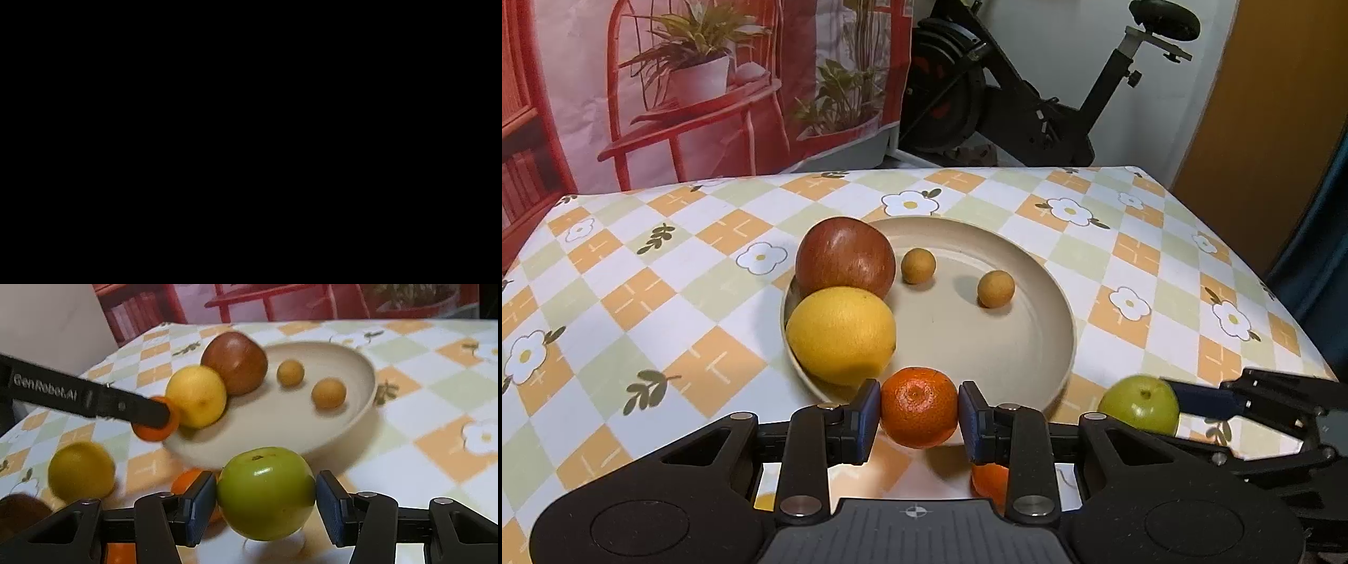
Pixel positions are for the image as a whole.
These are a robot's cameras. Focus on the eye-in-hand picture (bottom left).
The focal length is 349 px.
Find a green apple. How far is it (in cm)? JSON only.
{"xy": [265, 493], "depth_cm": 13.2}
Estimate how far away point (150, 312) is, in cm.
88.5
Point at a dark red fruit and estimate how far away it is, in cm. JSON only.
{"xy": [18, 516], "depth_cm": 19.0}
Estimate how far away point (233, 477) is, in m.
0.138
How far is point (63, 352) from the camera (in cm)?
114.5
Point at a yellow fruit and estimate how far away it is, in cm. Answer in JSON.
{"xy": [81, 470], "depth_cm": 24.1}
